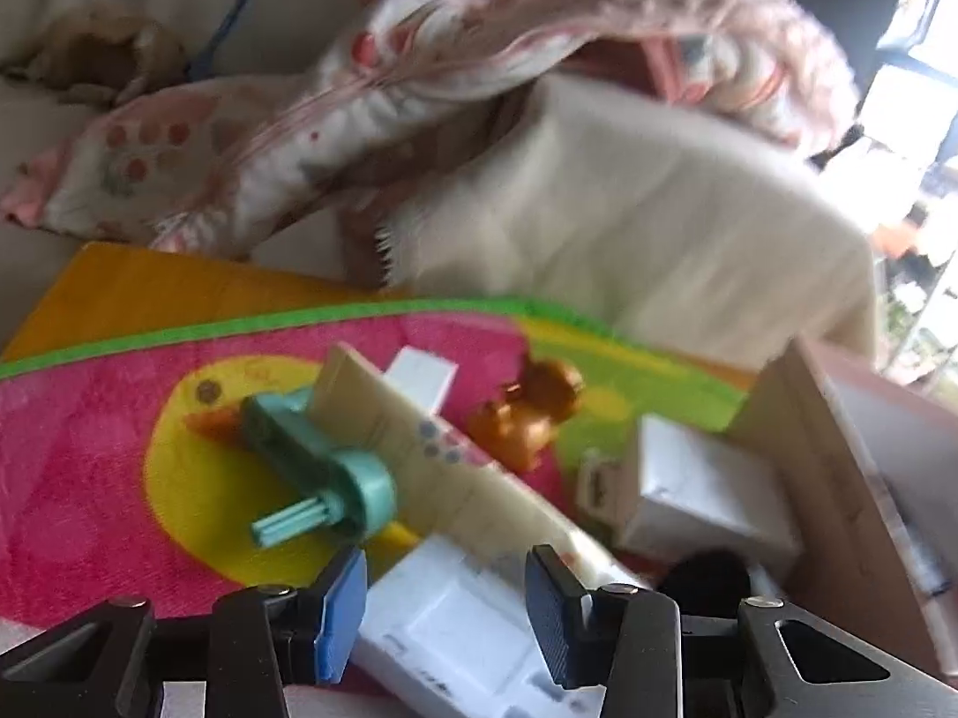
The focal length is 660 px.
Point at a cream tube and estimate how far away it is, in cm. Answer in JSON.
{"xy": [441, 461], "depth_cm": 20.2}
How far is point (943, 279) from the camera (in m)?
1.577
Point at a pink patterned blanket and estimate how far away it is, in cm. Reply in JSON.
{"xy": [486, 48], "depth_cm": 33.8}
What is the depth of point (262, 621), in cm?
8.8
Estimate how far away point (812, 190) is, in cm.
35.8
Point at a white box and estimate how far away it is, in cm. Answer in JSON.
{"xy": [698, 497], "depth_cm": 22.7}
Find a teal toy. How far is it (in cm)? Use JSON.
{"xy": [317, 475], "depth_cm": 20.6}
